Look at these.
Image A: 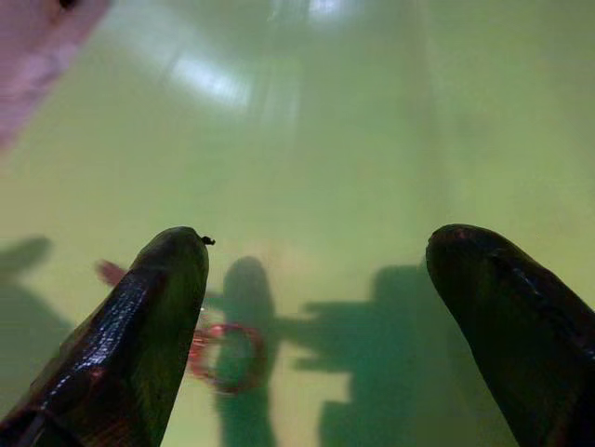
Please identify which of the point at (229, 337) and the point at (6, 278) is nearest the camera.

The point at (229, 337).

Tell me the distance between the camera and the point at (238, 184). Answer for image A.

16.5 cm.

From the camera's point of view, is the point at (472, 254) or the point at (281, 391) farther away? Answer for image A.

The point at (281, 391).

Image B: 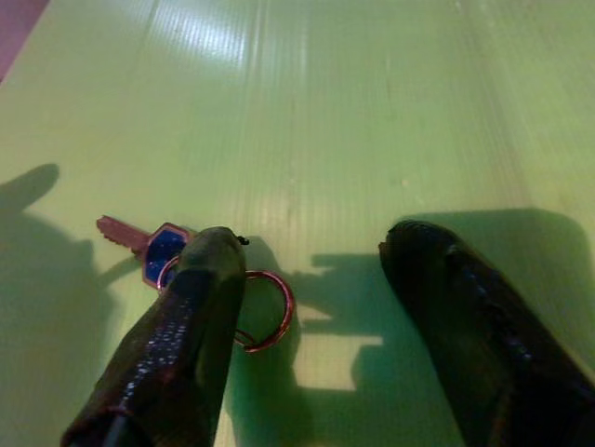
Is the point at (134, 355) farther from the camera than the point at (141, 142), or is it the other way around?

The point at (141, 142).

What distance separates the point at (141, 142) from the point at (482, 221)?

12.6 cm.

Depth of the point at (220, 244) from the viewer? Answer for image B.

9.5 cm.

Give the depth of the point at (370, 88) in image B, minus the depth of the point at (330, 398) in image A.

2.2 cm.

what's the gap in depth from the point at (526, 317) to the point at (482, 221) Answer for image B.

3.9 cm.

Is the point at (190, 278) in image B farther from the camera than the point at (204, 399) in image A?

Nope.

